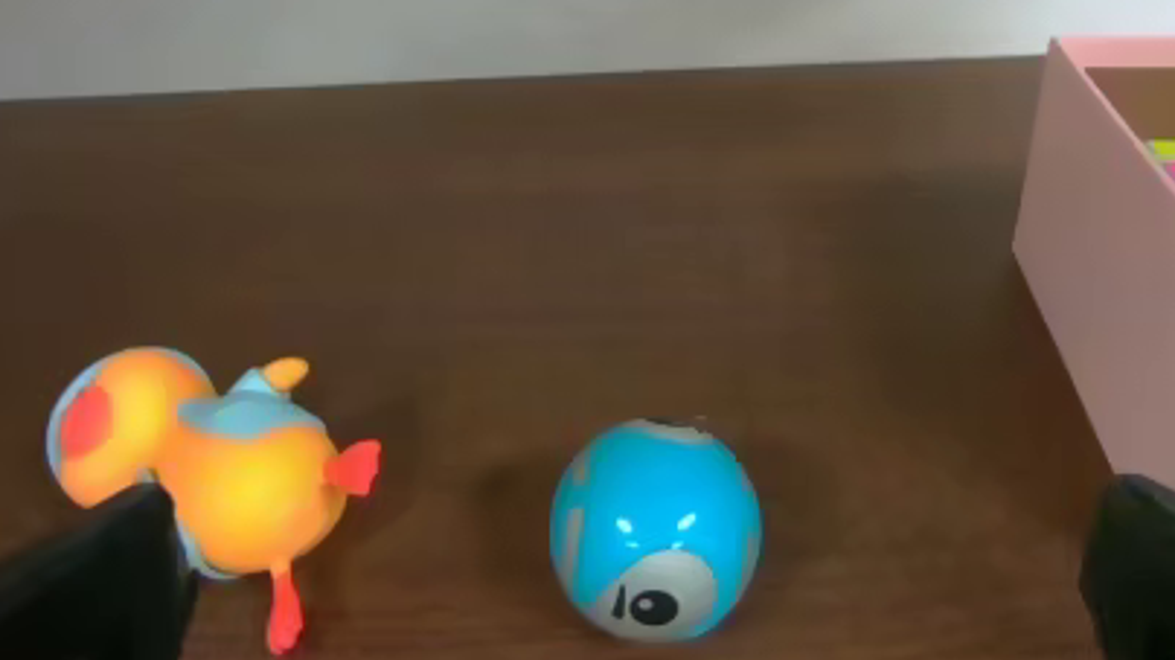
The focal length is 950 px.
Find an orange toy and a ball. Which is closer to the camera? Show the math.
Orange toy: pixel (239, 455), depth ~ 27.3 cm
Ball: pixel (652, 501), depth ~ 24.4 cm
Comparison: 24.4 < 27.3
Closer: ball
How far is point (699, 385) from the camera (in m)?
0.36
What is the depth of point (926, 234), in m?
0.45
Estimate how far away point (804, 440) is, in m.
0.33
